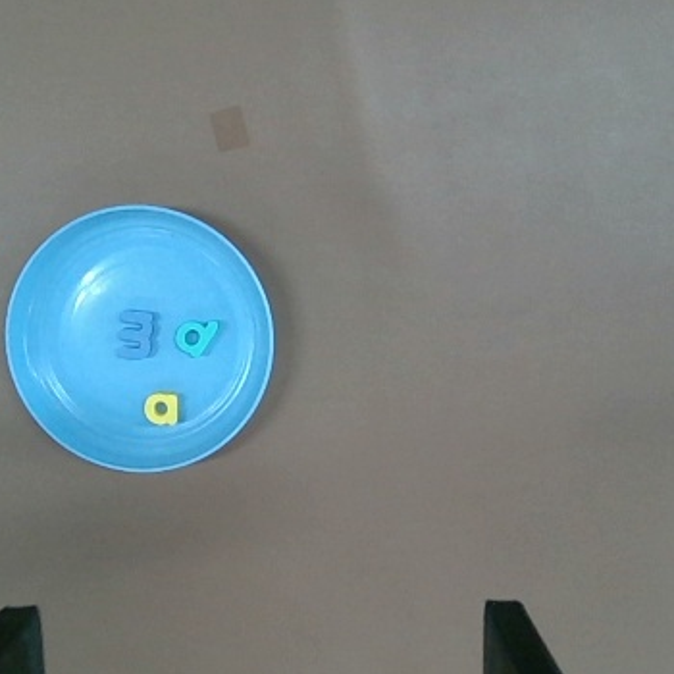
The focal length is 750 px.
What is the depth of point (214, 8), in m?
0.544
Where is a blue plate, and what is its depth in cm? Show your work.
Position in the image: (139, 332)
Endpoints: (6, 338), (272, 338)
Size in the image = 272 - 6 = 266 px
True size ≈ 19.5 cm
Depth = focal length × true size / size in the image = 750 × 19.5 / 266 = 55.0 cm
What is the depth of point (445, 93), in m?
0.551
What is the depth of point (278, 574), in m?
0.595
